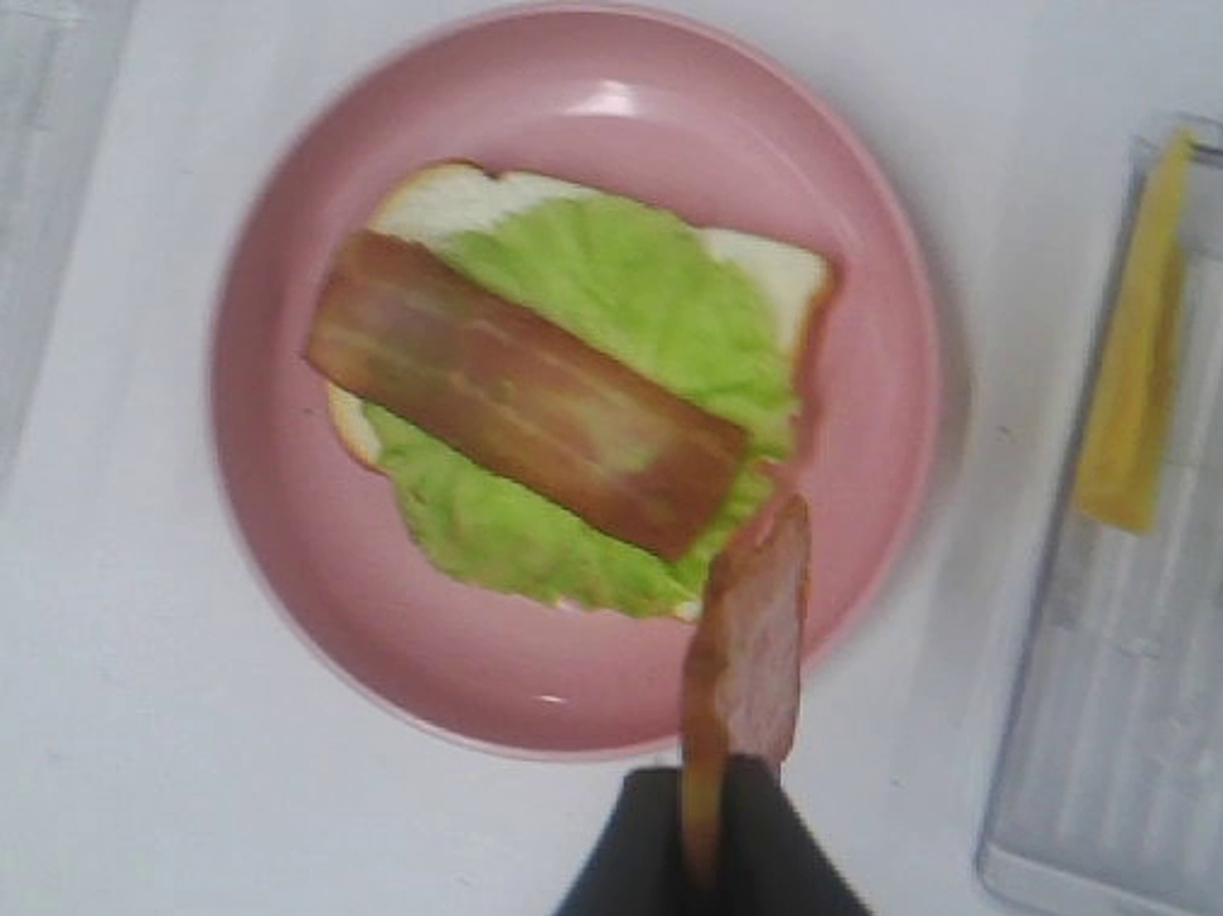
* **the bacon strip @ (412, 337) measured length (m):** 0.127
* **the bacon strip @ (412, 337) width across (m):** 0.044
